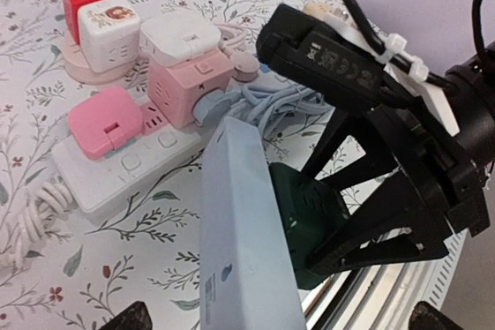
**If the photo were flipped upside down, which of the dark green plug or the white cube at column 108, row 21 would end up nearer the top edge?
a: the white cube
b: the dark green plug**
b: the dark green plug

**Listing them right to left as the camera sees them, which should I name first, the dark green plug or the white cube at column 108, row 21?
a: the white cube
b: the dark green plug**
b: the dark green plug

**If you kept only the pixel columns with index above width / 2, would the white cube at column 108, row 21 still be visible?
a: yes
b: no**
b: no

